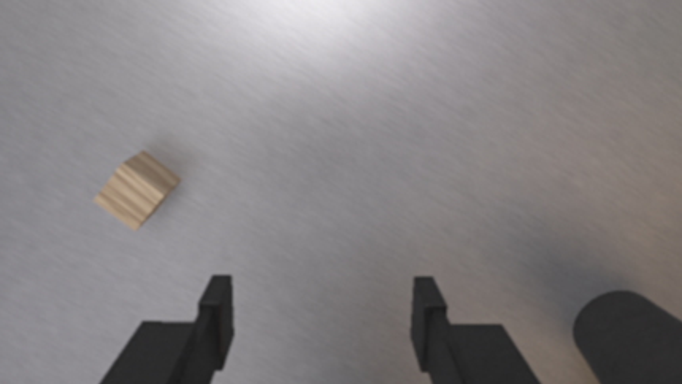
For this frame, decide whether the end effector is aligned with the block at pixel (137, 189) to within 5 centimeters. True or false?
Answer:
false
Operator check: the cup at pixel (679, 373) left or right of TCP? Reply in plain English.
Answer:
The cup at pixel (679, 373) is positioned to the gripper's right.
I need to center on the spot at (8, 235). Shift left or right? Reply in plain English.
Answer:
Relative to the end effector, the spot at (8, 235) falls on the left.
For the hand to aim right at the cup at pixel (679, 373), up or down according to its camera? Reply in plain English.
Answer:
From the wrist cam's viewpoint, getting the tool on the cup at pixel (679, 373) means going down.
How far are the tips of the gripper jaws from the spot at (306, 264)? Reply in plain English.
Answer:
The separation between the fingertips and the spot at (306, 264) measures 11 centimeters.
